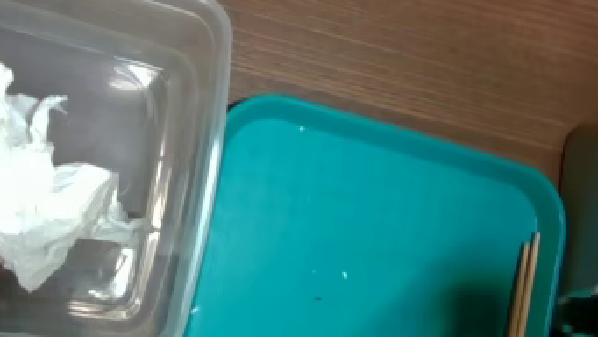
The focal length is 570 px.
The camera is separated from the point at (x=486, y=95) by 0.484 metres.
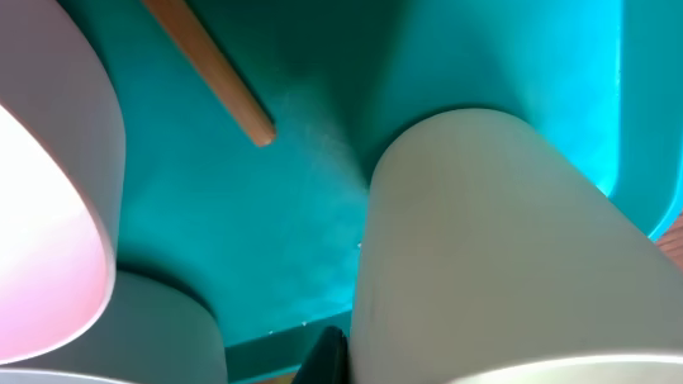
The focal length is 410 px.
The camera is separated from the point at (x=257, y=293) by 0.180 metres.
